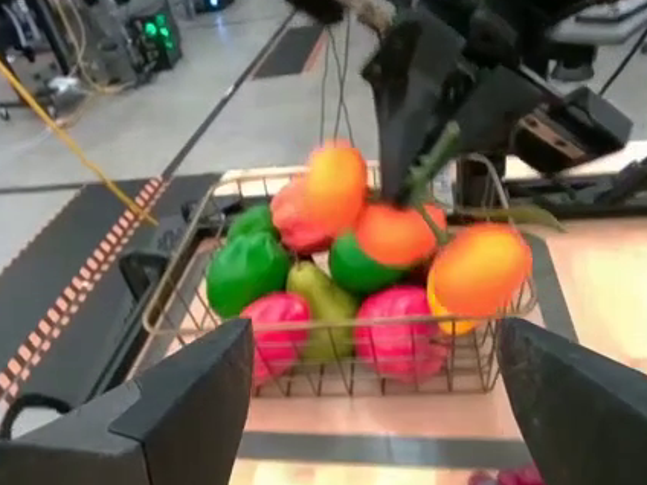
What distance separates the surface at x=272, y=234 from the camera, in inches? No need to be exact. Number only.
18
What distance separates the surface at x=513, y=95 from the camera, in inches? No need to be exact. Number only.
9
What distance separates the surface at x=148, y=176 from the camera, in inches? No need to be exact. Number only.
113
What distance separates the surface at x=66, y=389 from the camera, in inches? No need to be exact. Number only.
64
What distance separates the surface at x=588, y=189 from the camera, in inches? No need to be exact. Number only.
22
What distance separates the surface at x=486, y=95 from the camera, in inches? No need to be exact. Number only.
9
